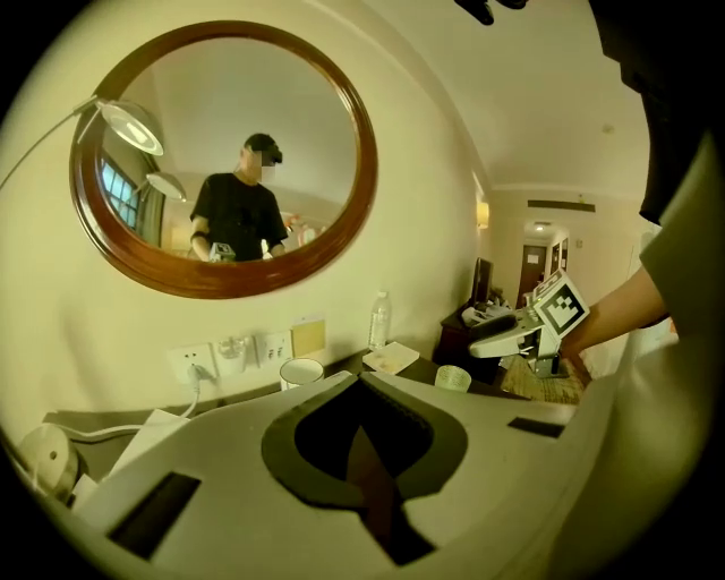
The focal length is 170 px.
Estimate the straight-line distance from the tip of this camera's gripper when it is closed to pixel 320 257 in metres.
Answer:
0.35

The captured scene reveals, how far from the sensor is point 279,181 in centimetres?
33.7

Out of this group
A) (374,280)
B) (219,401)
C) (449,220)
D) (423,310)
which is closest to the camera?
(219,401)

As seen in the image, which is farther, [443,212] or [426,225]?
[443,212]

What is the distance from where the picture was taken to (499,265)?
2.89 m

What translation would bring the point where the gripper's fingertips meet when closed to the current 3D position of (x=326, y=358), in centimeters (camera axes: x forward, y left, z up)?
(40.0, 10.2, -17.1)

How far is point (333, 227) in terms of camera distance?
440 millimetres

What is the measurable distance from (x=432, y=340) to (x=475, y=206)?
5.784 feet

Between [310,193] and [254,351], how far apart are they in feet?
1.35

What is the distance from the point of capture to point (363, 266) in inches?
22.10

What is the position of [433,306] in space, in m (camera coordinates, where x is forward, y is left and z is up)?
(1.048, -0.495, -0.124)

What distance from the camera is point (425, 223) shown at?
82.7 centimetres

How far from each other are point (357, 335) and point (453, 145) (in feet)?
5.60

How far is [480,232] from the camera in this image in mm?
2052

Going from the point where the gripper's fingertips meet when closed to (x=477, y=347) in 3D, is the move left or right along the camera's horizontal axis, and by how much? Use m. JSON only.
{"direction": "right", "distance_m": 0.179}

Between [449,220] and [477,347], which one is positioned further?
[449,220]

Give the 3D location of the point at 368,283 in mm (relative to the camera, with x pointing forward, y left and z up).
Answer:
(592, -42, 12)

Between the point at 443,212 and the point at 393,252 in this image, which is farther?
the point at 443,212

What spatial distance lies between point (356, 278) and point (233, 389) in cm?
46.2

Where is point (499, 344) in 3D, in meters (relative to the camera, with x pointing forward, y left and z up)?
(0.204, -0.211, -0.086)

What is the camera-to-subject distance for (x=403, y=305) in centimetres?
77.9

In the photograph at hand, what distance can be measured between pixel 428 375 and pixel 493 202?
4.17 metres

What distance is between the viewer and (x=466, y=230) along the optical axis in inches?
56.85

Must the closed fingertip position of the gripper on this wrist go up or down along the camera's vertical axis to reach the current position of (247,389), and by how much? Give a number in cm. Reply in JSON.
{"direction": "down", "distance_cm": 20.3}

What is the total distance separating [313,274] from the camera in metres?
0.44

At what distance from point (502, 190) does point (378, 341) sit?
445.5 centimetres

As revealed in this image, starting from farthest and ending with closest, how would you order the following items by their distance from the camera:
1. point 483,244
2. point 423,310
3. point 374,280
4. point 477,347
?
1. point 483,244
2. point 423,310
3. point 374,280
4. point 477,347
